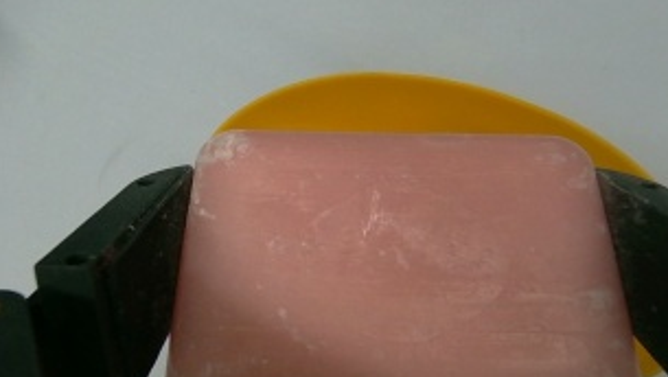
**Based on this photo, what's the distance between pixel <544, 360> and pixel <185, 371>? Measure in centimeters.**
5.4 cm.

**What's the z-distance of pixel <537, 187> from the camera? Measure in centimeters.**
8.2 cm.

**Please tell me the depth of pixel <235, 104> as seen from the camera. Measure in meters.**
0.214 m.

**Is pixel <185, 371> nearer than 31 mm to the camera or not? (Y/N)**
N.

